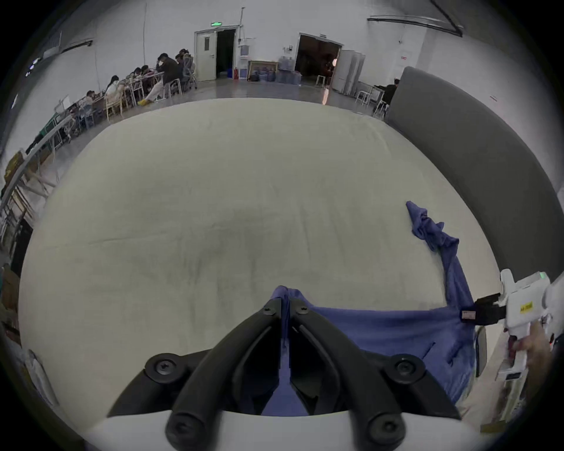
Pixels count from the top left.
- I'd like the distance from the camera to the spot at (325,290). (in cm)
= 21.6
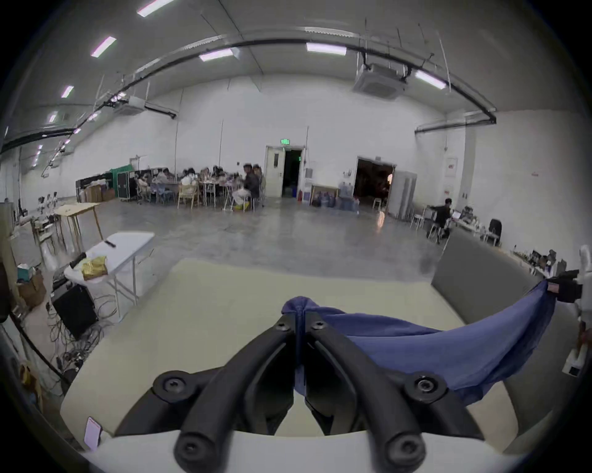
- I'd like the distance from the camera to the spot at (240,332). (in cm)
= 65.7
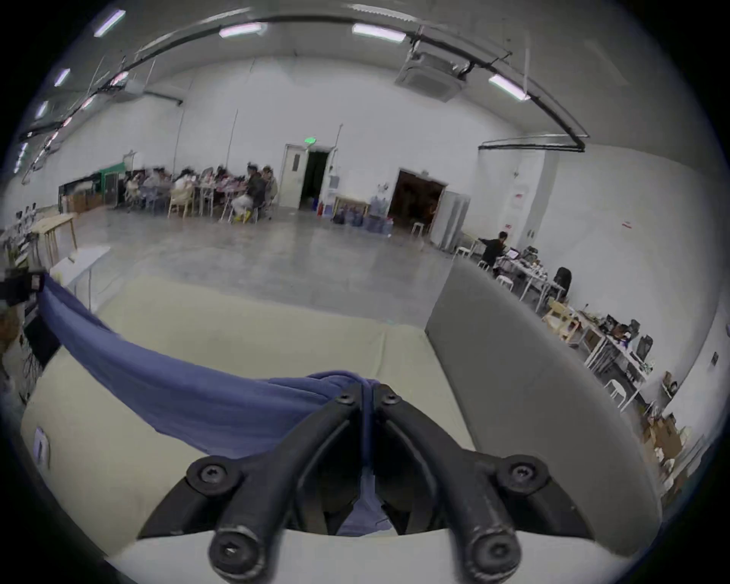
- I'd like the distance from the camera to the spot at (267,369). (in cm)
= 77.3
